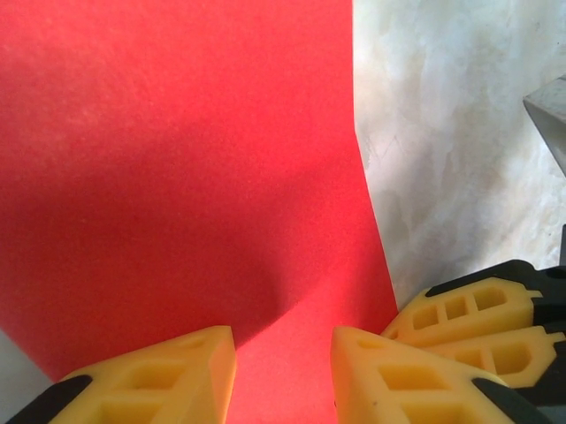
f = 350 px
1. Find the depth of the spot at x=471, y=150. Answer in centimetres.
~15.3 cm.
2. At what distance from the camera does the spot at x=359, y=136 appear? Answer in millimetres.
~109 mm.
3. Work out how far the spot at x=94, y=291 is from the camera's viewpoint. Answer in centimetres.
~7.1 cm.
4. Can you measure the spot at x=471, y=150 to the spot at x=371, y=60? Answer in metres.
~0.077 m.
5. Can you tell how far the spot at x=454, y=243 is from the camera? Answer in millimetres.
~161 mm.
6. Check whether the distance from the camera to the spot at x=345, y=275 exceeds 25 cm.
No.
